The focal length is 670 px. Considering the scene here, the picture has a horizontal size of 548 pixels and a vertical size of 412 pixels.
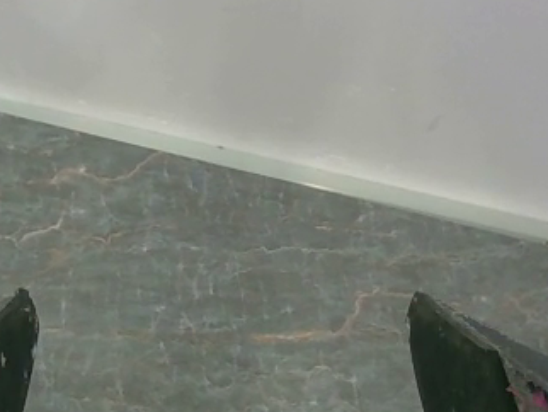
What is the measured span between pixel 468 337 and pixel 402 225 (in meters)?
0.53

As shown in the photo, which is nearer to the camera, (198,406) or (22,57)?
(198,406)

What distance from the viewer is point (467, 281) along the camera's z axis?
2.013 feet

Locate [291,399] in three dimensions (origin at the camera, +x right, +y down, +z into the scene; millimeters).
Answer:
(14, 154, 528)

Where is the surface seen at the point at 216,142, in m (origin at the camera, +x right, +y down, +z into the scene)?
(-0.057, -0.063, 0.656)

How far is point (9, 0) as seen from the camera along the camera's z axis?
0.57 meters

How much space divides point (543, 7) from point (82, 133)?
0.42 m

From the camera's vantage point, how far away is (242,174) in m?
0.64

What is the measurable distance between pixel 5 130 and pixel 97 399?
0.938ft

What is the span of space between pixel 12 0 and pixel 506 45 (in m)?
0.41

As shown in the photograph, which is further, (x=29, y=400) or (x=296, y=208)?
(x=296, y=208)

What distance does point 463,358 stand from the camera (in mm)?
119

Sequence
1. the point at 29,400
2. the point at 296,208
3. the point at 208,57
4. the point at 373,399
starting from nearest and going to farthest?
the point at 29,400 < the point at 373,399 < the point at 208,57 < the point at 296,208

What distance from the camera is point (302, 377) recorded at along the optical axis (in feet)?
1.77

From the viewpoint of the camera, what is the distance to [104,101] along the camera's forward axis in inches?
25.53

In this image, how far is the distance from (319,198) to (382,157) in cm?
7.2

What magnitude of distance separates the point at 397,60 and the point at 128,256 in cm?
28.1

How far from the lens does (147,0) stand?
0.55m

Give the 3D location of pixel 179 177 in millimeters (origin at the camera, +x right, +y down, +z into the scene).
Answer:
(-90, -26, 631)

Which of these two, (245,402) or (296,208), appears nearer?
(245,402)

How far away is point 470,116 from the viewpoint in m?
0.59

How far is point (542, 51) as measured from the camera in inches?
20.53

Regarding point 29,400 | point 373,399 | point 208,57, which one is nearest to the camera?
point 29,400
